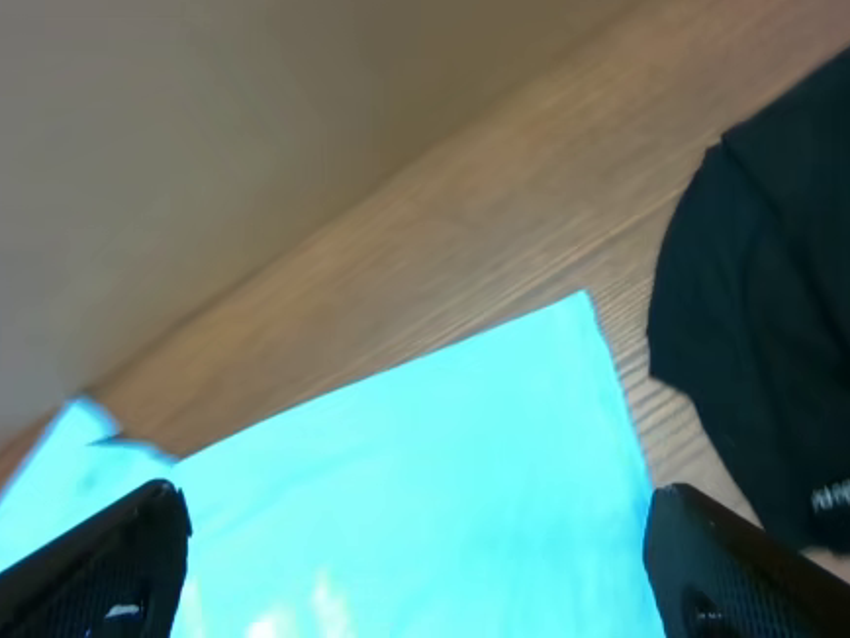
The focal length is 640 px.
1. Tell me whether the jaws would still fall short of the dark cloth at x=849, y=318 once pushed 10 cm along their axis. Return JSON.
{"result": true}
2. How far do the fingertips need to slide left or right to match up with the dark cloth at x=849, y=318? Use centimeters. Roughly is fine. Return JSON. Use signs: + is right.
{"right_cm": 29}
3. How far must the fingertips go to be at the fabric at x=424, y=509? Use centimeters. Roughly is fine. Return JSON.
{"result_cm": 42}
